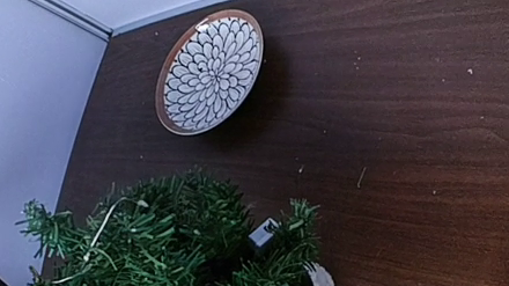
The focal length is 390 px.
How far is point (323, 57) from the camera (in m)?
0.47
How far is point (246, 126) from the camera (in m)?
0.52
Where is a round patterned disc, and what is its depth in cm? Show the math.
Location: (211, 67)
Opposite edges: (171, 130), (248, 14)
Apparent span = √((248 - 171)² + (130 - 14)²) = 139 px
True span ≈ 20.5 cm
Depth = focal length · true span / apparent span = 390 · 20.5 / 139 = 57.5 cm
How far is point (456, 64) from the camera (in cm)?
35.2
